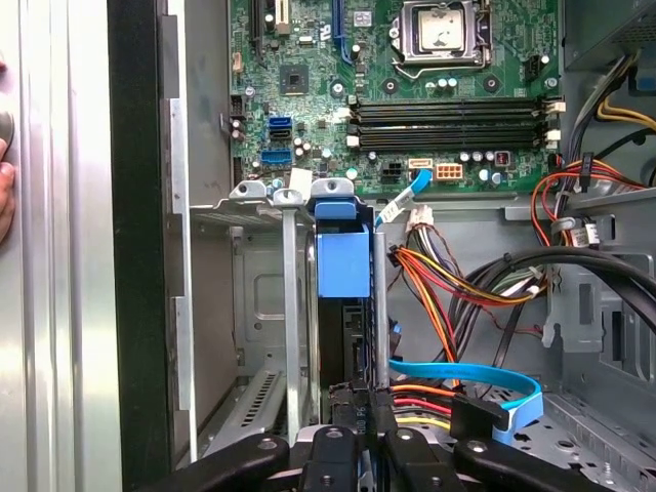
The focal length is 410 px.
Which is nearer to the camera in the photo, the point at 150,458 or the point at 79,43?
the point at 150,458

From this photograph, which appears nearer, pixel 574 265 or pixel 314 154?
pixel 574 265

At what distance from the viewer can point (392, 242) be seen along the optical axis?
12.68 inches

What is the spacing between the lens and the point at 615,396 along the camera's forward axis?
0.253m

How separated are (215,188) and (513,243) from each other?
0.757ft

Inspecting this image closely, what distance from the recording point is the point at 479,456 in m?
0.101

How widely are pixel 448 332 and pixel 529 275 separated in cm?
8.9

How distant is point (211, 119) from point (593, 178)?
261 millimetres

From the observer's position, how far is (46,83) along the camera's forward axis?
33.3 centimetres

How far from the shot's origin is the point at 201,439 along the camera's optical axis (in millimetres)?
206

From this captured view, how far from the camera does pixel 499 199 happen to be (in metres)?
0.316

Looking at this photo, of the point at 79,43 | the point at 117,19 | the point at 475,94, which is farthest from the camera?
the point at 79,43

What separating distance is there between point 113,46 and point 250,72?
17.1 cm

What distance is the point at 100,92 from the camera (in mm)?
332

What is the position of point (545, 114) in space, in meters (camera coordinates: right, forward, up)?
(0.158, 0.292, 0.099)

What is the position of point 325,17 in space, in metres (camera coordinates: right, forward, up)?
(-0.002, 0.309, 0.179)

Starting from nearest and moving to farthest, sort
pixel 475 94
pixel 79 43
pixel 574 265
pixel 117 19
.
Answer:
pixel 117 19 → pixel 574 265 → pixel 475 94 → pixel 79 43

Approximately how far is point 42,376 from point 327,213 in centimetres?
32.1

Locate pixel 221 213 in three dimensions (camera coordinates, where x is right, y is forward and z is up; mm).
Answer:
(-53, 202, 19)

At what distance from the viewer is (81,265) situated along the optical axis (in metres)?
0.335

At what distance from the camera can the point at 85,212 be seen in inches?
13.17

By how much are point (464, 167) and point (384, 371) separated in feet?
0.622
